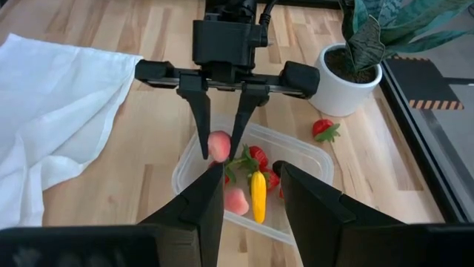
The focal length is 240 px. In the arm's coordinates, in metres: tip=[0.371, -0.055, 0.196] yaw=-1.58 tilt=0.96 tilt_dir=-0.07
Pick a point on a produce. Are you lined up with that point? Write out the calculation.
Produce: pixel (324, 133)
Going straight down, the gripper lands at: (228, 248)
Error right in the image ≈ 0.138 m
Error up in the image ≈ 0.153 m
Image right, in the arm's axes = (cos(yaw), sin(yaw)) = (cos(-1.58), sin(-1.58)) = (-0.009, -1.000)
Image up, in the arm's axes = (-sin(yaw), cos(yaw)) = (1.000, -0.009)
Move = error right · image right + error up · image up = 0.138 · (-0.009, -1.000) + 0.153 · (1.000, -0.009) = (0.152, -0.139) m
New position = tip + move = (0.371, -0.055) + (0.152, -0.139) = (0.523, -0.194) m
Length of the move = √(0.152² + (-0.139)²) = 0.206 m
Lined up (within 0.02 m)? 0.206 ≥ 0.02, so no
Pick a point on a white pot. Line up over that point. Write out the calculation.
White pot: pixel (341, 95)
Going straight down, the gripper lands at: (228, 248)
Error right in the image ≈ 0.164 m
Error up in the image ≈ 0.207 m
Image right, in the arm's axes = (cos(yaw), sin(yaw)) = (cos(-1.58), sin(-1.58)) = (-0.009, -1.000)
Image up, in the arm's axes = (-sin(yaw), cos(yaw)) = (1.000, -0.009)
Move = error right · image right + error up · image up = 0.164 · (-0.009, -1.000) + 0.207 · (1.000, -0.009) = (0.206, -0.166) m
New position = tip + move = (0.371, -0.055) + (0.206, -0.166) = (0.577, -0.221) m
Length of the move = √(0.206² + (-0.166)²) = 0.265 m
Already lined up (within 0.02 m)? 0.265 ≥ 0.02, so no
